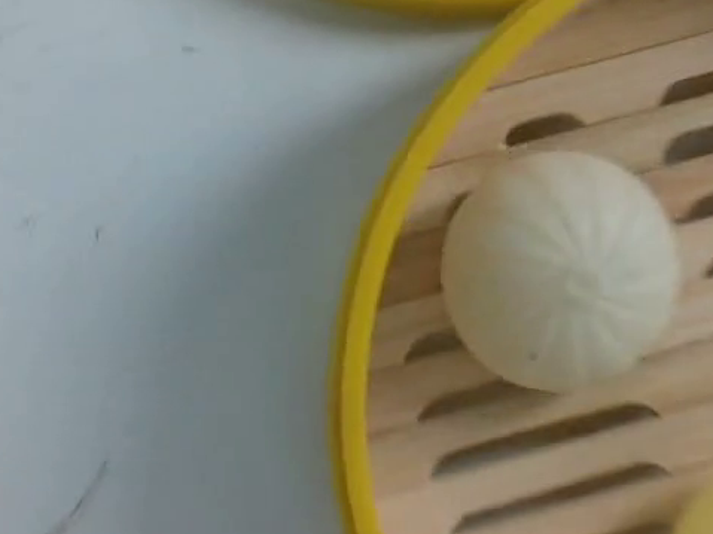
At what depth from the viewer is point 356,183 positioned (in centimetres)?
34.4

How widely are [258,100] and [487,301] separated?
0.094 metres

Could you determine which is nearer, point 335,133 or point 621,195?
point 621,195

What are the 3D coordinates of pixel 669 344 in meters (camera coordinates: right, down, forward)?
(0.074, 0.018, 0.314)

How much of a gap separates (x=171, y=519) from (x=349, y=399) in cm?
8.2

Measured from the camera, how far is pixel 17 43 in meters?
0.342

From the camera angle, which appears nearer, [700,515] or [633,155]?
[700,515]

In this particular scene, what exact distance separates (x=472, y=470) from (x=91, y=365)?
100mm

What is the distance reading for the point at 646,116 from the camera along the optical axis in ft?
1.038

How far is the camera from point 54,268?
33.9 cm

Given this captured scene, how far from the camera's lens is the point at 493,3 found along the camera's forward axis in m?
0.331

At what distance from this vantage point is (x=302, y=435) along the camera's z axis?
0.339m

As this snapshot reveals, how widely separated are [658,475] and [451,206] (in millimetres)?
80

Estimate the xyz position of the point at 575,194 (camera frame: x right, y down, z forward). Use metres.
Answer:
(0.046, -0.015, 0.280)

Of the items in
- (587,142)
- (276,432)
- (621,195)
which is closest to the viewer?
(621,195)

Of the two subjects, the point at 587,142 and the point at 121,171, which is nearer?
the point at 587,142

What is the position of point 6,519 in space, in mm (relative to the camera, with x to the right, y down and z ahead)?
(-85, 62, 334)

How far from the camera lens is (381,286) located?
30.3cm

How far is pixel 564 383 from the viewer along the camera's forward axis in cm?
29.9

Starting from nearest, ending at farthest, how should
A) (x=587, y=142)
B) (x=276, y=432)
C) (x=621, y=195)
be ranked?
(x=621, y=195) → (x=587, y=142) → (x=276, y=432)

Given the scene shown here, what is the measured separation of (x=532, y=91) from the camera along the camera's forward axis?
0.311 m

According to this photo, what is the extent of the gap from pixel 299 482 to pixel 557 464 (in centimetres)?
6.8
